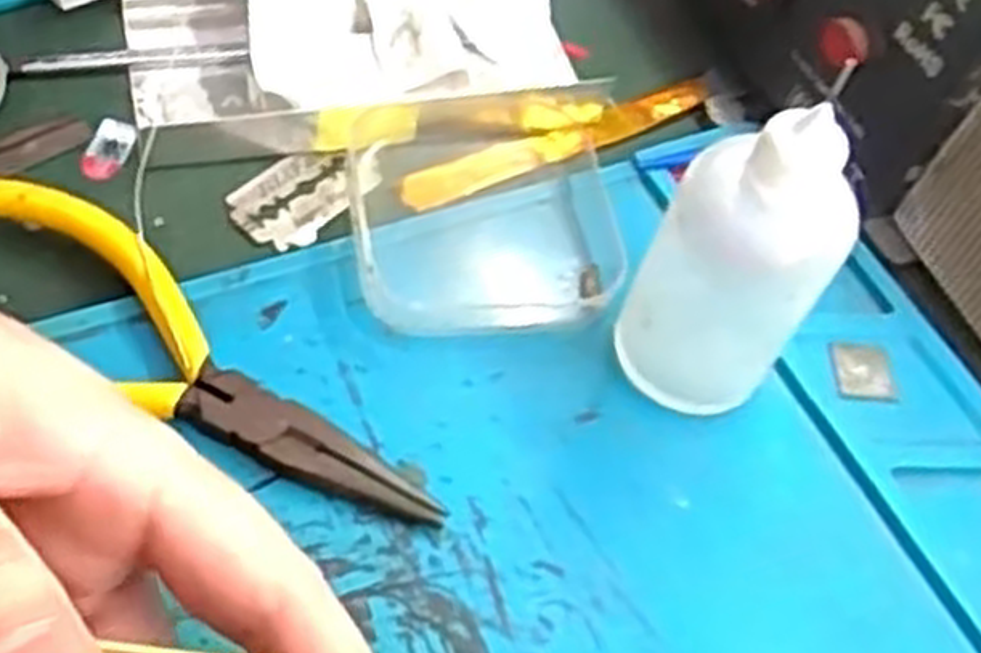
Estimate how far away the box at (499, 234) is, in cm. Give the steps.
Edge pixels: (350, 219), (617, 221)
True size ≈ 6.7 cm
Size in pixels = √((617 − 350)² + (221 − 219)²) = 267 px
Focal length ≈ 1240 px
Distance = focal length × true size ÷ size in pixels = 1240 × 6.7 ÷ 267 = 31.1 cm
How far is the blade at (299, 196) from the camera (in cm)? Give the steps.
Edge pixels: (246, 237), (372, 151)
True size ≈ 3.9 cm
Size in pixels = √((372 − 246)² + (237 − 151)²) = 153 px
Distance = focal length × true size ÷ size in pixels = 1240 × 3.9 ÷ 153 = 31.6 cm
